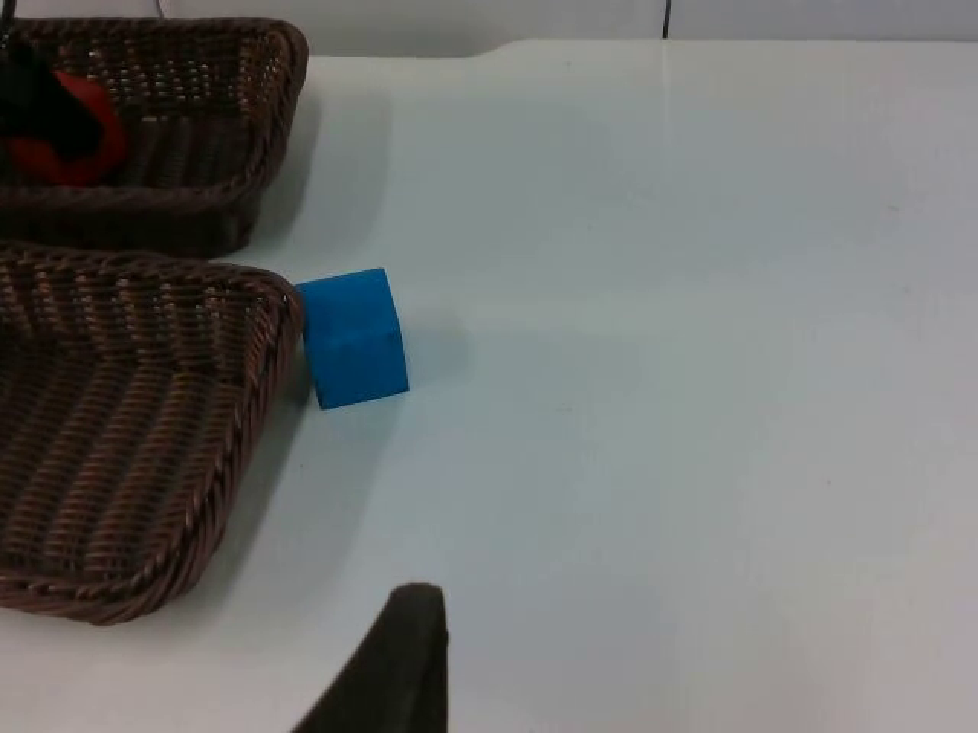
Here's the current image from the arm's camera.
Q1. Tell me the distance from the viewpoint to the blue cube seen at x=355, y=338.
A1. 46.6 cm

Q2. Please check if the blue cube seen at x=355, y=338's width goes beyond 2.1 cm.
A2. yes

